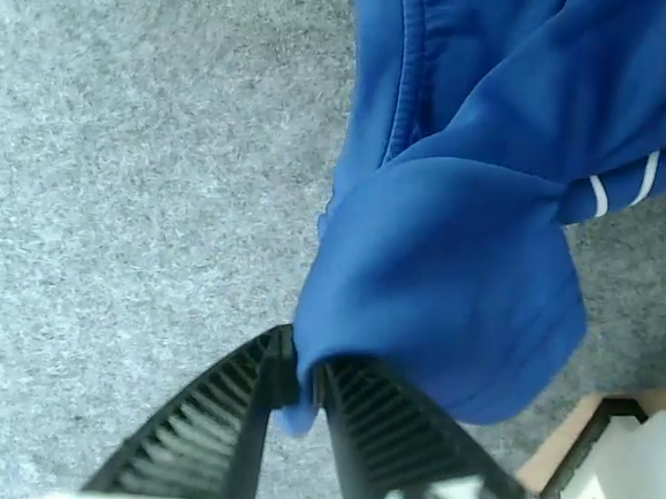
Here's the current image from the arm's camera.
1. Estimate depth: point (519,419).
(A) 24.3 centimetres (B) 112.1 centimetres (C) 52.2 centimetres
A
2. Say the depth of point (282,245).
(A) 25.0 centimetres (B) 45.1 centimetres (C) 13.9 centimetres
A
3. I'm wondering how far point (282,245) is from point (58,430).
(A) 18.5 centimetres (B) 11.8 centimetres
A
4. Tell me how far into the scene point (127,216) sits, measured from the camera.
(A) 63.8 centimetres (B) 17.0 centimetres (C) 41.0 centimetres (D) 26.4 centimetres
D
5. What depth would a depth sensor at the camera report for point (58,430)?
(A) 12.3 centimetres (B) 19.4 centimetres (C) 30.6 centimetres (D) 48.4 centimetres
C
